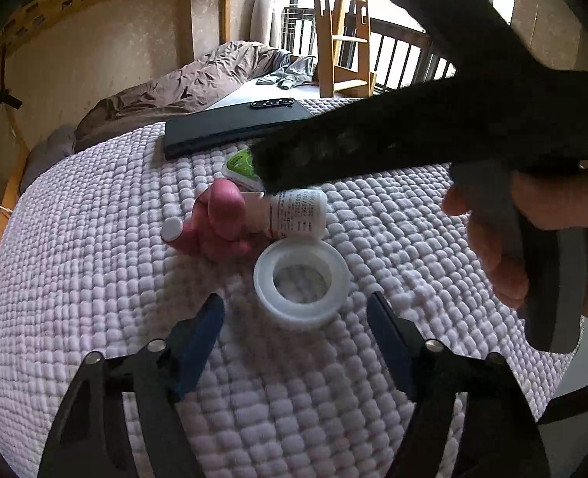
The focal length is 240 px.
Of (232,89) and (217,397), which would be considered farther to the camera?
(232,89)

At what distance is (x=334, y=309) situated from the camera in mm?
110

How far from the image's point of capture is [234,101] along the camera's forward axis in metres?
1.214

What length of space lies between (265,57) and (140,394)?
2.006m

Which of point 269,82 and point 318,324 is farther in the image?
point 269,82

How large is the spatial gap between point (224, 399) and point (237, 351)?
0.087ft

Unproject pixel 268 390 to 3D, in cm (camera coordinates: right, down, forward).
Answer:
(-1.2, 7.3, 9.9)

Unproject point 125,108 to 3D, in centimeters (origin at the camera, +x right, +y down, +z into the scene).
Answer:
(-101.6, -78.8, 102.1)

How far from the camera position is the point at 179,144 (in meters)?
0.192

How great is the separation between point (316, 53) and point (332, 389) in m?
2.551

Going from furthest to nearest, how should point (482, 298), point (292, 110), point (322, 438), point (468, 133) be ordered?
point (292, 110)
point (482, 298)
point (322, 438)
point (468, 133)

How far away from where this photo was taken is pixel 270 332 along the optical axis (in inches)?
4.59

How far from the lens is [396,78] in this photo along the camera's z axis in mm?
1567

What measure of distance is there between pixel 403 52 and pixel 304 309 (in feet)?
7.160

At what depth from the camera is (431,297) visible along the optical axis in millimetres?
131

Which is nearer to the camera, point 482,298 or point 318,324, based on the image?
point 318,324

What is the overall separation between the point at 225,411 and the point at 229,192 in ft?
0.345

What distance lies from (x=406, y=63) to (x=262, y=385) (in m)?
2.209

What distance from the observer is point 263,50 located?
4.752 ft

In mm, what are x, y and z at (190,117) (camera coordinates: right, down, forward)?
(-113, -133, 221)

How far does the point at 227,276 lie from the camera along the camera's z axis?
0.134 meters

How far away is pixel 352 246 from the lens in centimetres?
15.1

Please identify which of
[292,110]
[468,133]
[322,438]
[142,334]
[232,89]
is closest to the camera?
[468,133]
